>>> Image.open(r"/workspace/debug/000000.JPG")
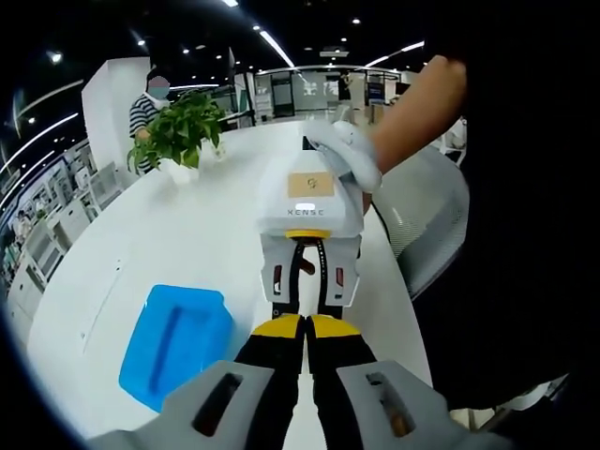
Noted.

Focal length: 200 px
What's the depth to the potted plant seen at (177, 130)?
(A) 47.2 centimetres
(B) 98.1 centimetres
A
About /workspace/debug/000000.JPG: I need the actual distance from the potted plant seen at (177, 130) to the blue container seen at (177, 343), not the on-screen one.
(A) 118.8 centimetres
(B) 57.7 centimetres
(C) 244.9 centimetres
B
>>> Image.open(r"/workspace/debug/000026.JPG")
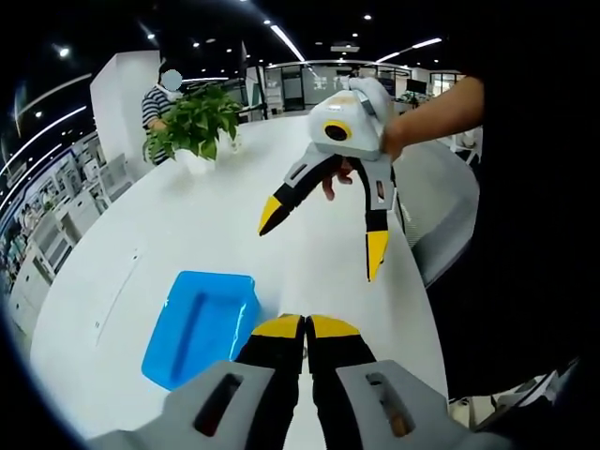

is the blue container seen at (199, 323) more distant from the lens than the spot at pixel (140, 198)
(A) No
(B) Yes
A
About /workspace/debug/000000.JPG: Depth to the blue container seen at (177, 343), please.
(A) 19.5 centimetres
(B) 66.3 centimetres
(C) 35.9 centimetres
A
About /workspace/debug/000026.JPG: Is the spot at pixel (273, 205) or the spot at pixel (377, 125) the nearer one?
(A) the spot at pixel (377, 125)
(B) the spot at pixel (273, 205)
A
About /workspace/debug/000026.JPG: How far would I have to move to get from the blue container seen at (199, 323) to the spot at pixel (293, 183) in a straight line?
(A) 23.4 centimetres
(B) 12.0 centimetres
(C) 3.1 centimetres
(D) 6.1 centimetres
A
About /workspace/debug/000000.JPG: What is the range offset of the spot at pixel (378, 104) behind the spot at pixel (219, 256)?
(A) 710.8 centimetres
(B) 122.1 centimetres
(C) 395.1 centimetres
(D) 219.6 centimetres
C
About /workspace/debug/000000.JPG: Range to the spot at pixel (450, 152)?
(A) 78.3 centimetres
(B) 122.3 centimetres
B
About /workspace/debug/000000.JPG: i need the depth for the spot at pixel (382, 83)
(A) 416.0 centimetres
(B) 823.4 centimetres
A
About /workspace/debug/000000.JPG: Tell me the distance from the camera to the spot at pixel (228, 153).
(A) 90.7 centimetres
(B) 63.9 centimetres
A
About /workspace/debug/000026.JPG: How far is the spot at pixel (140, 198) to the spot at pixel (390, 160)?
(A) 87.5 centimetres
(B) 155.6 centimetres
A
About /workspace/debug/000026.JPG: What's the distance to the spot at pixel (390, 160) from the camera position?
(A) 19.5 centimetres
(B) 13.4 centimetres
A
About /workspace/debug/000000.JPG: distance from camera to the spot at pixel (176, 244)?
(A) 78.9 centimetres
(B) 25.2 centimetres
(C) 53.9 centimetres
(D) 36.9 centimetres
D
